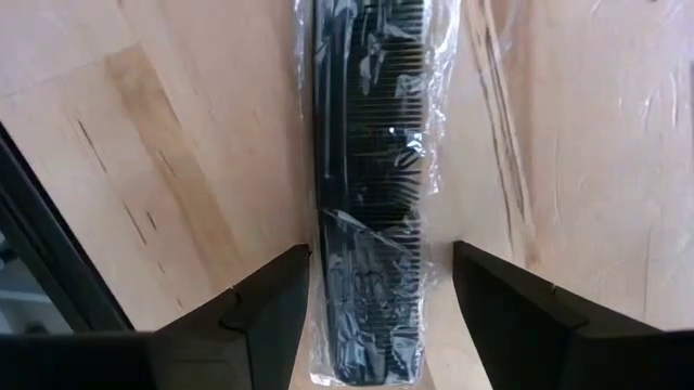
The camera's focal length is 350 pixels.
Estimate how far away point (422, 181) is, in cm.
9.5
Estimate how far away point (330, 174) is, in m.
0.093
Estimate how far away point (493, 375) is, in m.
0.083
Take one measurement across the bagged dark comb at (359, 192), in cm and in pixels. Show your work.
Physical span ~ 2.7 cm
Edge pixels: (318, 192), (419, 192)
Span in pixels = 419 - 318 = 101 px
